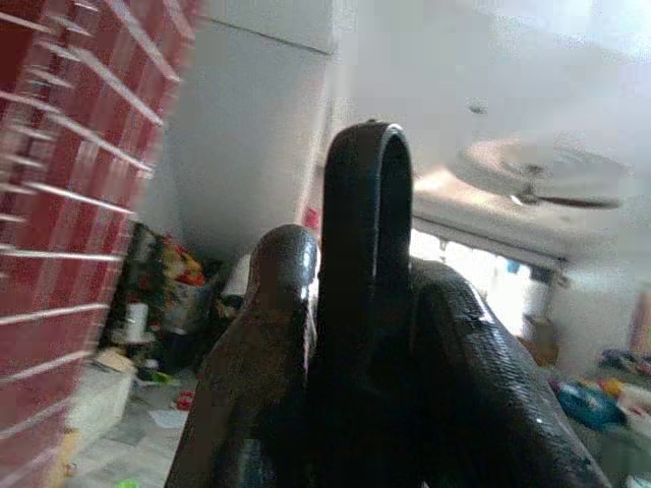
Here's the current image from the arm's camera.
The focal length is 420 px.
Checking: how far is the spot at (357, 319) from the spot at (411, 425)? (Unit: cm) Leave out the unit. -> 1.9
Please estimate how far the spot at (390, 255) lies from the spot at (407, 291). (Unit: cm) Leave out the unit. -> 0.7
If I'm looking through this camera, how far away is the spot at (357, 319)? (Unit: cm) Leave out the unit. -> 7.2
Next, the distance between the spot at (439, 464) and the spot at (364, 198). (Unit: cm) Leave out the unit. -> 4.5
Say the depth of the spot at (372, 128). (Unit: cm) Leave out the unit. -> 8.0
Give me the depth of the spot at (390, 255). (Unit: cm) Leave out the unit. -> 7.7
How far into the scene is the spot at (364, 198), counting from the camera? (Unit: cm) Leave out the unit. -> 7.5
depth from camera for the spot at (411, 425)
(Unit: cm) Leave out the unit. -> 6.7
